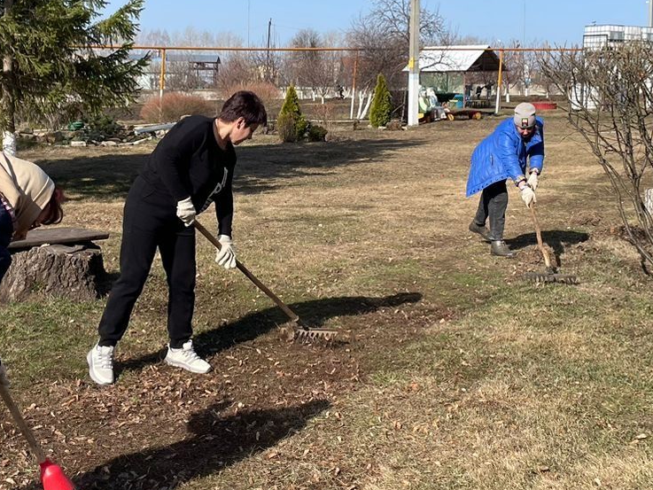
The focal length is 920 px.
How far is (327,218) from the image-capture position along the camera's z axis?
34.1 ft

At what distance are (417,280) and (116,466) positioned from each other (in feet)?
12.7

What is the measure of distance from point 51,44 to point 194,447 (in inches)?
273

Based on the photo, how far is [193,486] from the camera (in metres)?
3.88

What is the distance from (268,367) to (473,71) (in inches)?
1012

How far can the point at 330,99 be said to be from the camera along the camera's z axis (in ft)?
91.5

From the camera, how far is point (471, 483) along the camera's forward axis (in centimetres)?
398

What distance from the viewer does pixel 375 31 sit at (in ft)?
104

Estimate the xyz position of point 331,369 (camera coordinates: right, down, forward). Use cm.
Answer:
(3, 71, 533)

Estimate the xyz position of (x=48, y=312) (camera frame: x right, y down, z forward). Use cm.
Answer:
(-189, 45, 621)

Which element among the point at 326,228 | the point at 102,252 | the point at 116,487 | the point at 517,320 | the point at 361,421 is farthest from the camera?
the point at 326,228

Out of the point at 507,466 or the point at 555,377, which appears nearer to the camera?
the point at 507,466

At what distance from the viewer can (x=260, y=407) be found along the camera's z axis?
4.75 meters

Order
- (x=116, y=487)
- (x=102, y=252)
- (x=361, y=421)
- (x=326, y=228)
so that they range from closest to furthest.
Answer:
(x=116, y=487), (x=361, y=421), (x=102, y=252), (x=326, y=228)

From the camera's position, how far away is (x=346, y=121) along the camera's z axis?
2549 cm

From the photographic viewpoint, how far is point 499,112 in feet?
90.7

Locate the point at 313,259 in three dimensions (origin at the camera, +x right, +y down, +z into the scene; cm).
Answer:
(-12, 12, 816)

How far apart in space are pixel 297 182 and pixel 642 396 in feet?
30.0

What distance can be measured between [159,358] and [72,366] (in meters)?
0.50

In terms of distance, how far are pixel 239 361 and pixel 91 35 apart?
6.41 m

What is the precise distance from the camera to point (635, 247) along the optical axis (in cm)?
773

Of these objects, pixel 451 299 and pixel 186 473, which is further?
pixel 451 299

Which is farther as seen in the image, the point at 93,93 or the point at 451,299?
the point at 93,93
